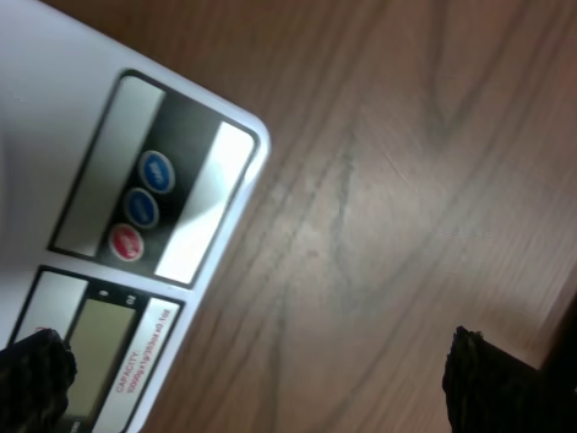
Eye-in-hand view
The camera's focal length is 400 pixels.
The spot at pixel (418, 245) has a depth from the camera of 0.21 m.
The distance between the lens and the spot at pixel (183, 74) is 0.15 m.
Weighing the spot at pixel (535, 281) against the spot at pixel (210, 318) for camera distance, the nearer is the spot at pixel (210, 318).
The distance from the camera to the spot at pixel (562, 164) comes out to 0.23 m.
